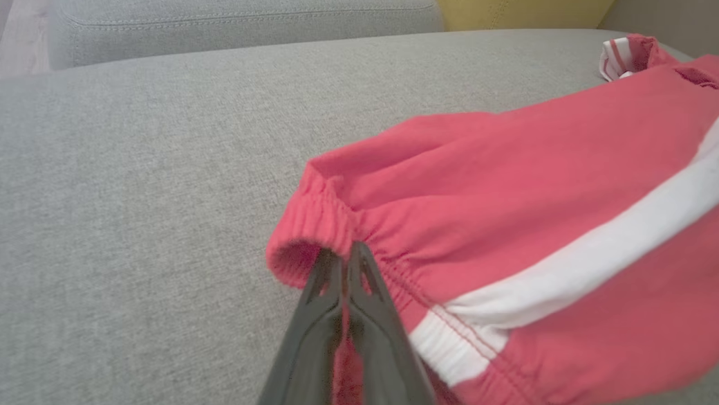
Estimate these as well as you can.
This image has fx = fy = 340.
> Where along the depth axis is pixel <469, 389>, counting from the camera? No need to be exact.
About 4 inches.
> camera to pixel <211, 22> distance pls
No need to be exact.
Close to 16 inches.
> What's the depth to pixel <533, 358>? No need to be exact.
It's about 4 inches away.
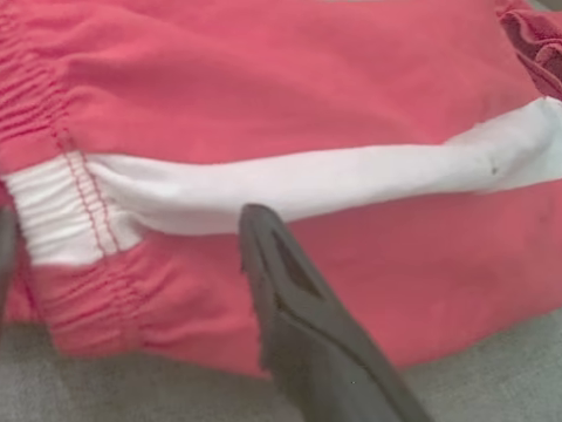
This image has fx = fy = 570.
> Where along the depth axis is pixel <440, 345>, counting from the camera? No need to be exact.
About 7 inches.
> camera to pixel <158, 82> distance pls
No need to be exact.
Close to 5 inches.
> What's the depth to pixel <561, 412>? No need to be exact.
It's about 9 inches away.
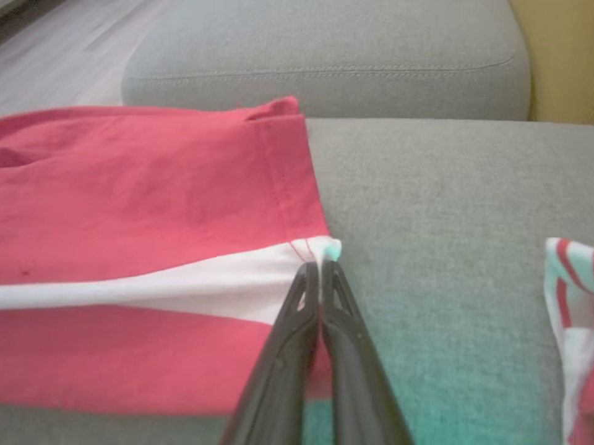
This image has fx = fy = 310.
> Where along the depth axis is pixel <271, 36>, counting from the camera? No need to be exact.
About 15 inches.
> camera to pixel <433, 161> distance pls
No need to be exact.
Close to 7 inches.
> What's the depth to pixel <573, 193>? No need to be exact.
It's about 6 inches away.
